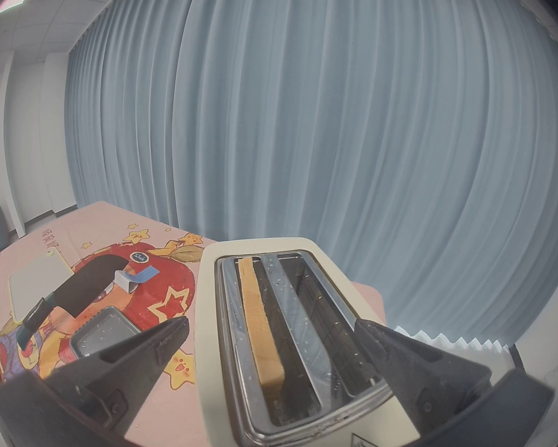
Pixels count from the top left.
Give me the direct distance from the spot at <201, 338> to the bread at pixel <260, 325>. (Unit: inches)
approximately 1.5in
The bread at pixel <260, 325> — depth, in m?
approximately 0.100m
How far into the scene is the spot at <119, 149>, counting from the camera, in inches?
approximately 45.3in
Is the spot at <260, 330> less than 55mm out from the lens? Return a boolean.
false
